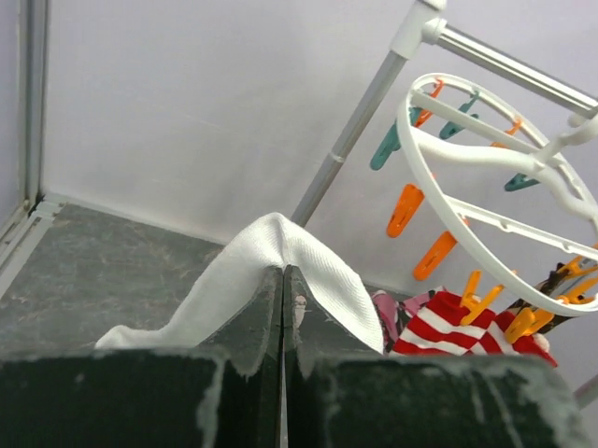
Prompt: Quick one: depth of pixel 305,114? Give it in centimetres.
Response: 71.0

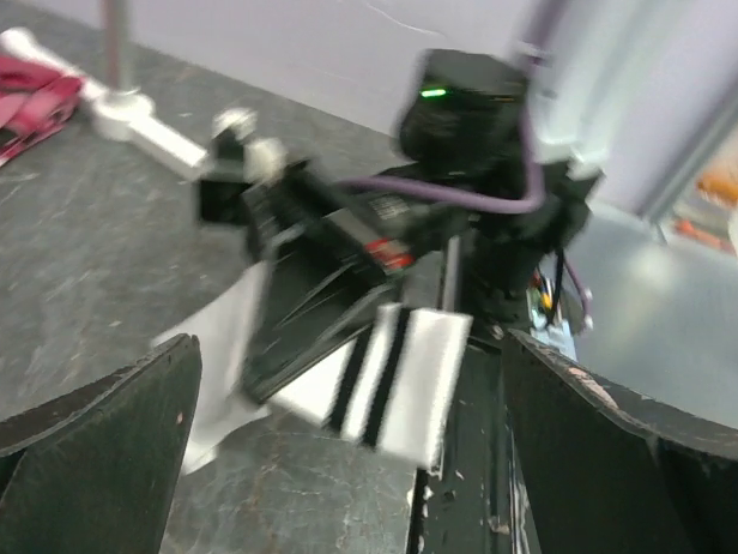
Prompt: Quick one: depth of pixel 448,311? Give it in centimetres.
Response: 47.4

